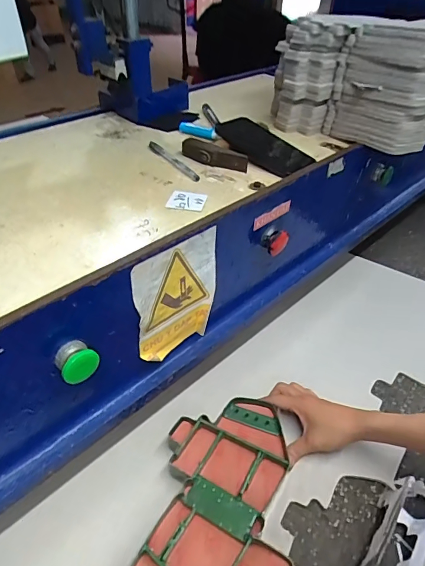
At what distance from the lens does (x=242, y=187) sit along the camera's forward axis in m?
0.562

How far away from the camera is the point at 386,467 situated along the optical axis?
1.903ft

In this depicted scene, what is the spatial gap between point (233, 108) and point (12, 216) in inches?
24.24

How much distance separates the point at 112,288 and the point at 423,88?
1.702ft

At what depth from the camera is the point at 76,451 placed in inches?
18.58

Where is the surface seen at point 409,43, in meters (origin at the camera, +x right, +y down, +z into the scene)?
(0.262, -0.319, 0.536)

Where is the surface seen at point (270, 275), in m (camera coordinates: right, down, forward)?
(0.098, -0.013, 0.679)

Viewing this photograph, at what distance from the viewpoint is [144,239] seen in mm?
462

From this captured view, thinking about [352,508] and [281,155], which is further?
[281,155]

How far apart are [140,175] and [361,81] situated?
37.2cm

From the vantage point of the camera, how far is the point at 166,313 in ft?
1.651

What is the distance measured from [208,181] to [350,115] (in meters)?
0.285

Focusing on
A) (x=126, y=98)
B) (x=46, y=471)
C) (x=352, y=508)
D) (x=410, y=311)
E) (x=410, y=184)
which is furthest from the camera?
(x=410, y=184)

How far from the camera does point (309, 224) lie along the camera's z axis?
2.255ft

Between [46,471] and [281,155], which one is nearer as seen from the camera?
[46,471]

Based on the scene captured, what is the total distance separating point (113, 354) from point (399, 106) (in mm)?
536

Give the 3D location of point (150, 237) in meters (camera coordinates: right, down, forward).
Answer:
(-0.072, -0.052, 0.464)

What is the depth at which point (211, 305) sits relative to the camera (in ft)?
1.851

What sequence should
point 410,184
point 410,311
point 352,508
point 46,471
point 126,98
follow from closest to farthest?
point 46,471
point 352,508
point 126,98
point 410,311
point 410,184

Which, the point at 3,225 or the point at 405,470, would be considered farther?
the point at 405,470

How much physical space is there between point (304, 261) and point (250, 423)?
1.000 feet

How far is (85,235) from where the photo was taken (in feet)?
1.529

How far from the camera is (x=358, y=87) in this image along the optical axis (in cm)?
63.6
